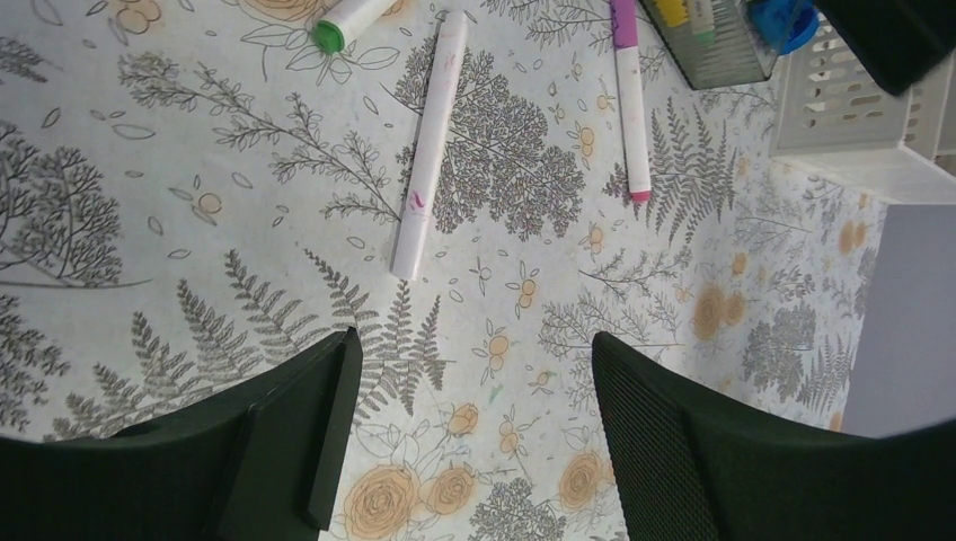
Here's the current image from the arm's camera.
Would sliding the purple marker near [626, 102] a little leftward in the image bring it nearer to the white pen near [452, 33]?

yes

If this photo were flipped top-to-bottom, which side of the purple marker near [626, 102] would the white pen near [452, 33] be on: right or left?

left

